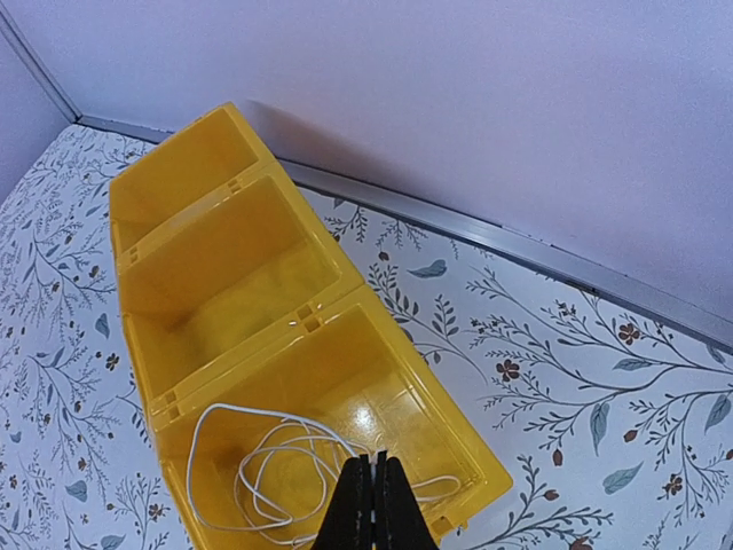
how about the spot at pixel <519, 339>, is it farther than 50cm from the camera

No

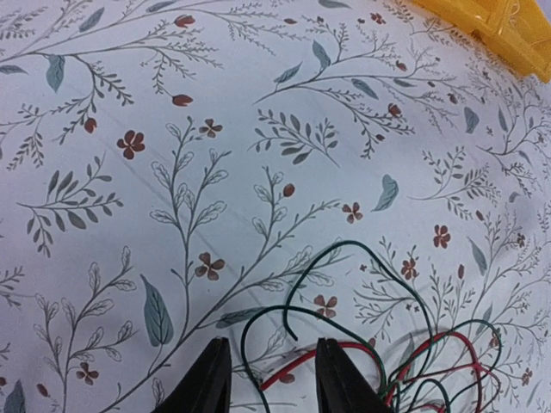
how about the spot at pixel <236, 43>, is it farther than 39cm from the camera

No

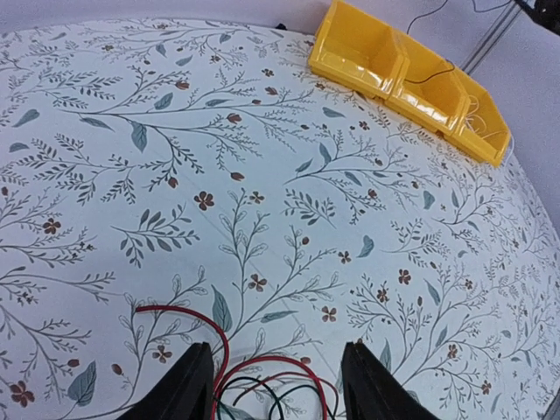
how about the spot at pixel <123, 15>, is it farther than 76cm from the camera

No

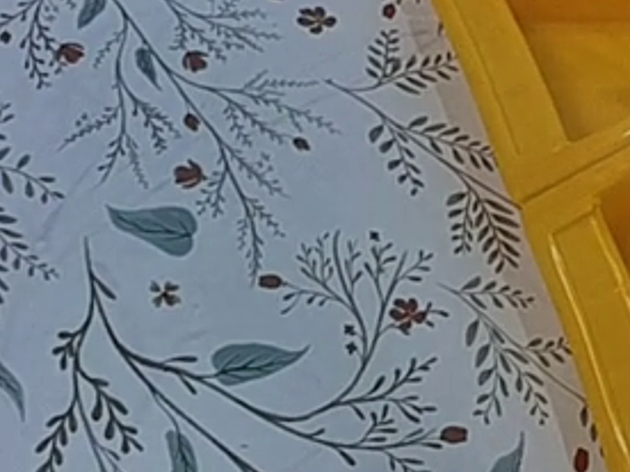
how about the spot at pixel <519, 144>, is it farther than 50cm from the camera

No

